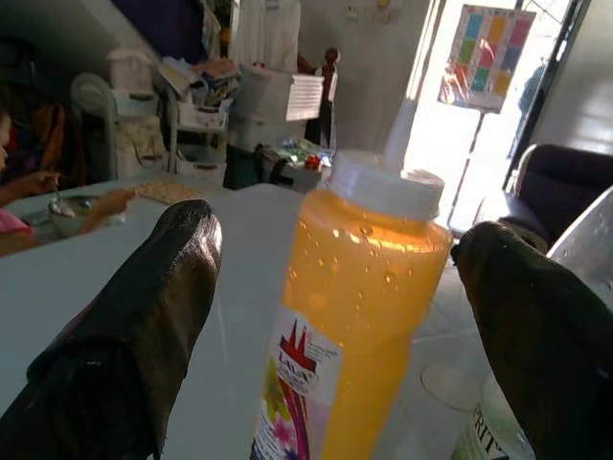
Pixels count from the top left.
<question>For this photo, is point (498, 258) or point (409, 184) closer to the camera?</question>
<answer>Point (498, 258).</answer>
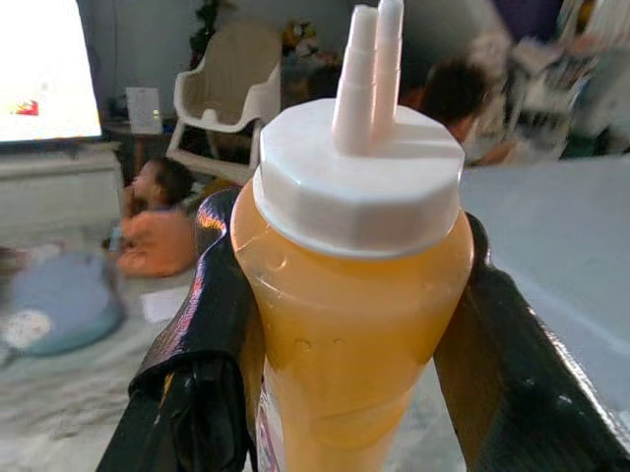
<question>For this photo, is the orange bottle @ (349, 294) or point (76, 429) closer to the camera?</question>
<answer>The orange bottle @ (349, 294).</answer>
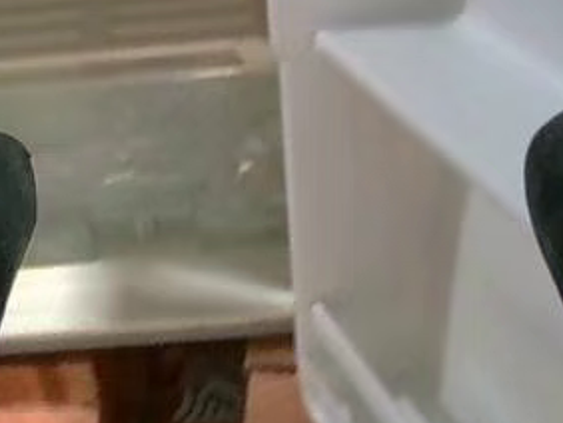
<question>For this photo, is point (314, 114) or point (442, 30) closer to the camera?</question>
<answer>Point (442, 30).</answer>
